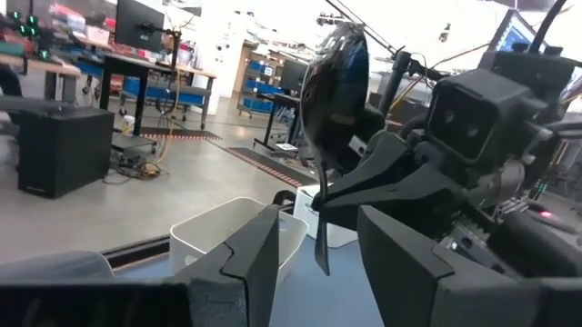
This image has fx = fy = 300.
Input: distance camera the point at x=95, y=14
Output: 4.36m
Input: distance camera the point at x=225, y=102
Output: 5.66m
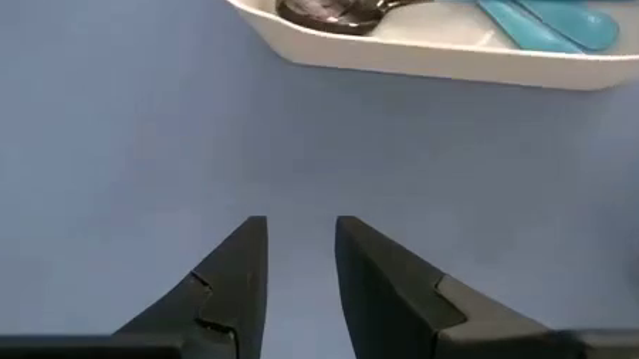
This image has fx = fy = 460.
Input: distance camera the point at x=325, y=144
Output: 0.23m
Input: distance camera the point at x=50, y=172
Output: 0.24m
